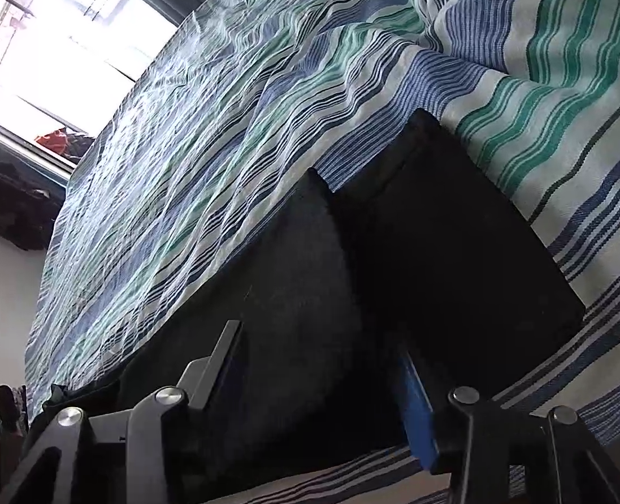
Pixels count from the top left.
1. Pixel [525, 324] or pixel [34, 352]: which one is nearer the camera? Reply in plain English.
In the comparison between pixel [525, 324] and pixel [34, 352], the closer to the camera is pixel [525, 324].
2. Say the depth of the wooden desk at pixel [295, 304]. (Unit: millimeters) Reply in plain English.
This image doesn't seem to have a wooden desk in it.
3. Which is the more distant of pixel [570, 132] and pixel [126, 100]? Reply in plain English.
Of pixel [570, 132] and pixel [126, 100], the more distant from the viewpoint is pixel [126, 100].
